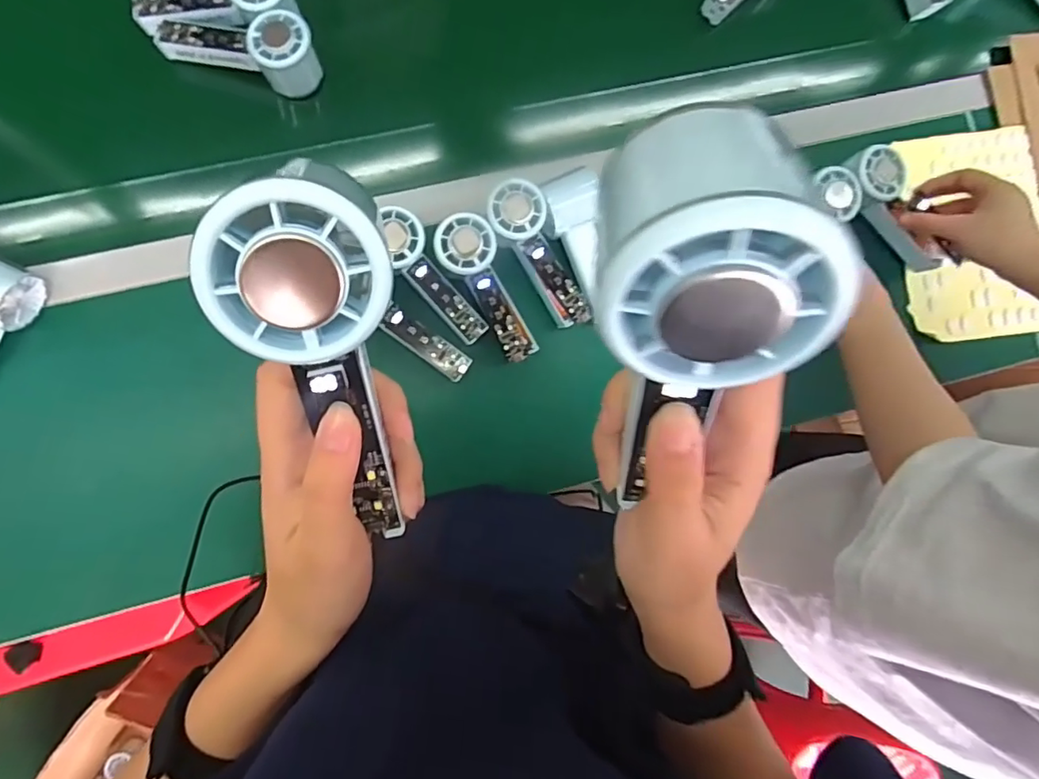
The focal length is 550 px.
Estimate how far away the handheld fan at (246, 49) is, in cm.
53.2
